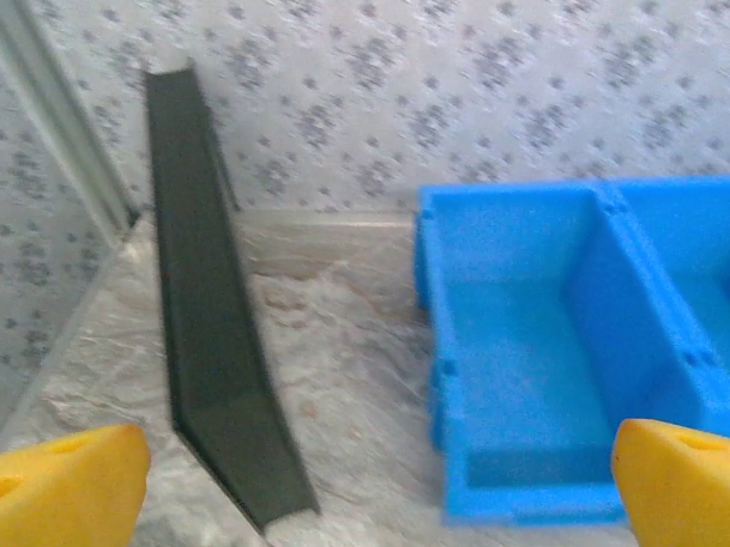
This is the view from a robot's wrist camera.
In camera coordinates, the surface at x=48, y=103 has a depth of 18.1 in.
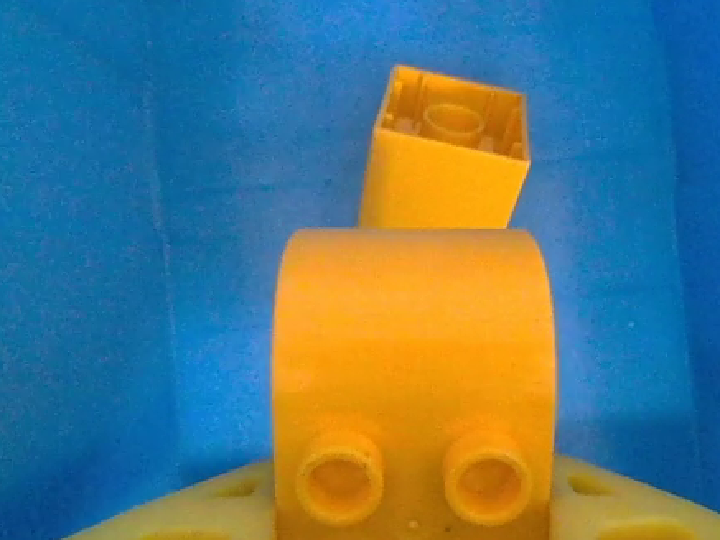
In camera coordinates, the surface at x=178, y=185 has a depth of 6.2 in.
